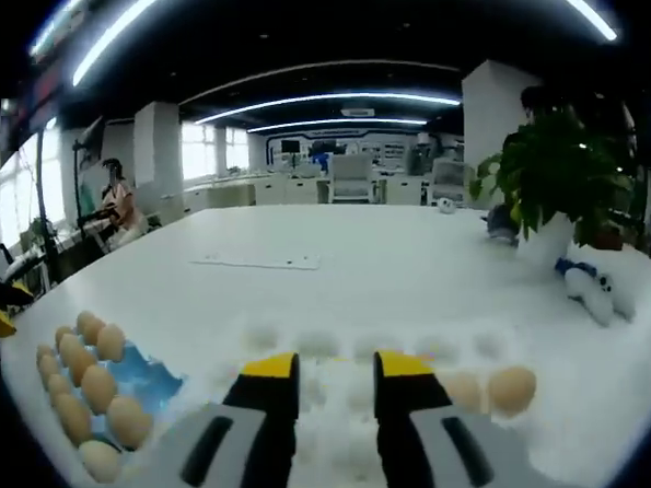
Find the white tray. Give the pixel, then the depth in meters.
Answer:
(323,397), 0.132 meters

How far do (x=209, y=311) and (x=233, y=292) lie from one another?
54mm

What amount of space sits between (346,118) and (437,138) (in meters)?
2.565

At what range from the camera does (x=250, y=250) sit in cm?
49.5

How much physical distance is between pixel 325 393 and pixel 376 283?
0.220 m

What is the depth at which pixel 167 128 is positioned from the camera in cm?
312.3

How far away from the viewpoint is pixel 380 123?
5.408 m

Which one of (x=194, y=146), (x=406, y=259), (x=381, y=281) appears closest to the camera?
(x=381, y=281)

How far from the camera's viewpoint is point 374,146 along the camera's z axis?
557.5 centimetres

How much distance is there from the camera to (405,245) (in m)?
0.482

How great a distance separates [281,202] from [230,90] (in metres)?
2.989

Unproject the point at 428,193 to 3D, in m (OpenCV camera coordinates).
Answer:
(1.143, -0.573, 2.337)

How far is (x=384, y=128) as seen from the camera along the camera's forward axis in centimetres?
543.8

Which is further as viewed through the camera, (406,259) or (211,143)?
(211,143)

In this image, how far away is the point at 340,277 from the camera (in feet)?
1.189

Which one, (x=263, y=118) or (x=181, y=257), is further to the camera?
(x=263, y=118)

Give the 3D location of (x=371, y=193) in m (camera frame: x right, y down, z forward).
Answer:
(0.496, -0.555, 2.419)

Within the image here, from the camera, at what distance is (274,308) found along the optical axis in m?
0.291
